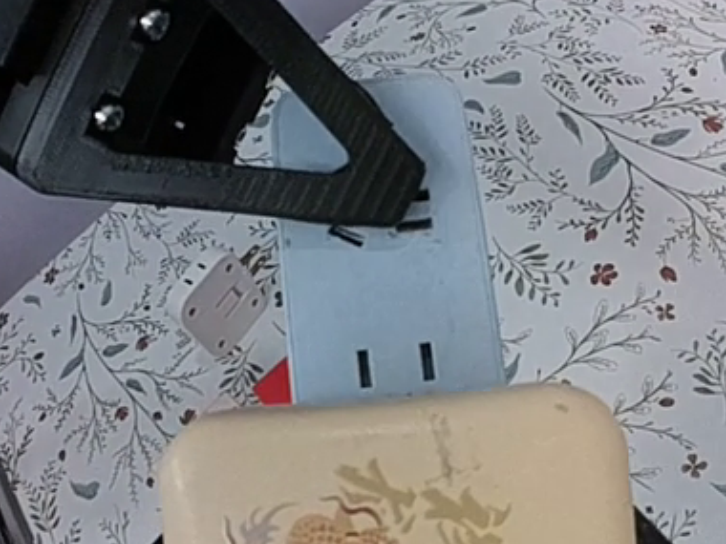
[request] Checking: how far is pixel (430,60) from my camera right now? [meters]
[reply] around 0.551 meters
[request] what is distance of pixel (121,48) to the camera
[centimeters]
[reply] around 12.1 centimeters
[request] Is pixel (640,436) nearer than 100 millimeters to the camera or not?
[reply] no
